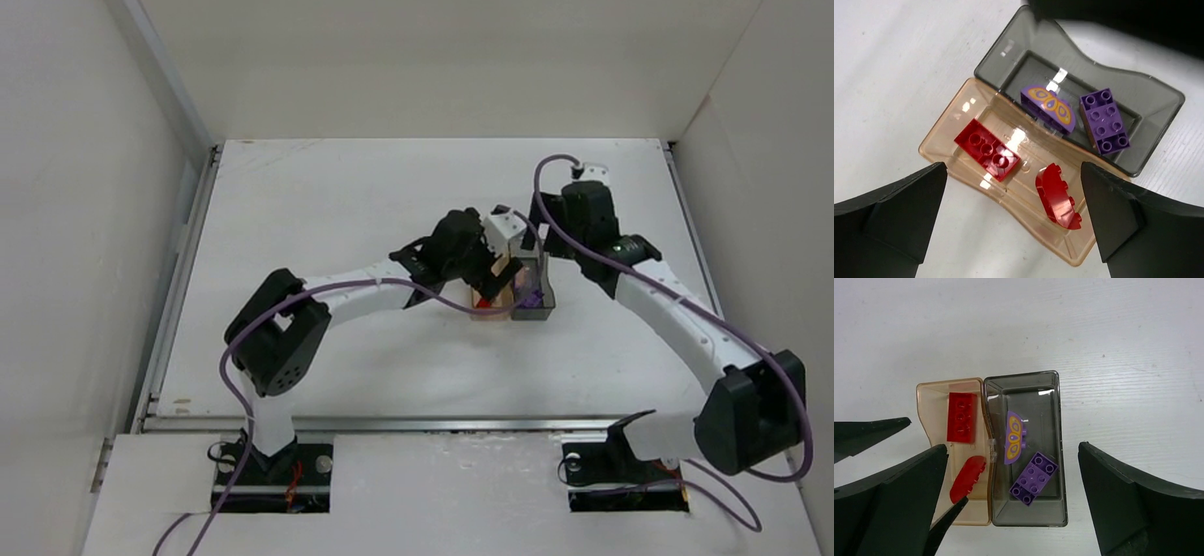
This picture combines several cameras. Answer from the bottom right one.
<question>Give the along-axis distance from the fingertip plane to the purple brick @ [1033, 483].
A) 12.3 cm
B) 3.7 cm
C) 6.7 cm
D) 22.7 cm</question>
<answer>B</answer>
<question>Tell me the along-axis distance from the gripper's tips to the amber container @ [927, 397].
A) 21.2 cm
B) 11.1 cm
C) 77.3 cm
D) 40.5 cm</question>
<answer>B</answer>
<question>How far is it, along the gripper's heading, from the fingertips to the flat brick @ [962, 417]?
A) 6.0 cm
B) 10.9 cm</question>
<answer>B</answer>
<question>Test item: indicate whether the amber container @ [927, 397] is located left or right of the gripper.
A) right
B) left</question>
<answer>B</answer>
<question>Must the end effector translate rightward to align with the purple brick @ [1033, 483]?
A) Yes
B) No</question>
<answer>A</answer>
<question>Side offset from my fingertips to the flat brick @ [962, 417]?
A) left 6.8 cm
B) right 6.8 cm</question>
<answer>A</answer>
